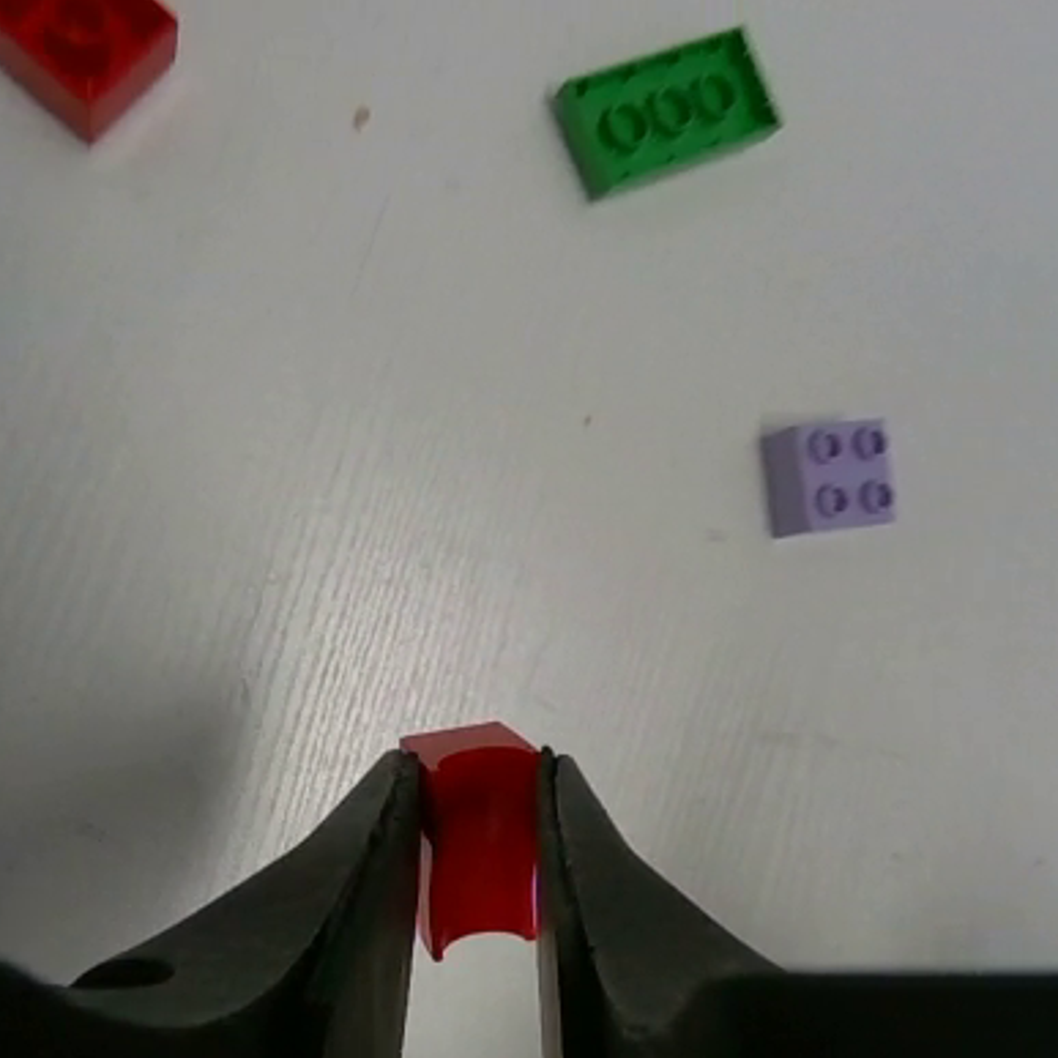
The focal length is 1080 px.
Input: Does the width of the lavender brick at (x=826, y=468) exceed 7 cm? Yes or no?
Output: no
